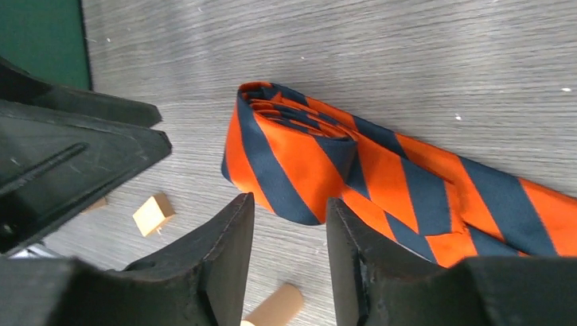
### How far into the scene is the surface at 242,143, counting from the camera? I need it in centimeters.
I'd say 18.3 centimeters.

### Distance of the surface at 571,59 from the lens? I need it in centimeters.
Approximately 14.5 centimeters.

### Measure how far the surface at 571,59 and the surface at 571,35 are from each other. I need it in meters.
I get 0.010 meters.

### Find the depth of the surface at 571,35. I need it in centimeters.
14.3 centimeters from the camera.

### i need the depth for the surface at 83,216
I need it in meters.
It's 0.453 meters away.

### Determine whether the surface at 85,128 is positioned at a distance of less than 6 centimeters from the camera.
No

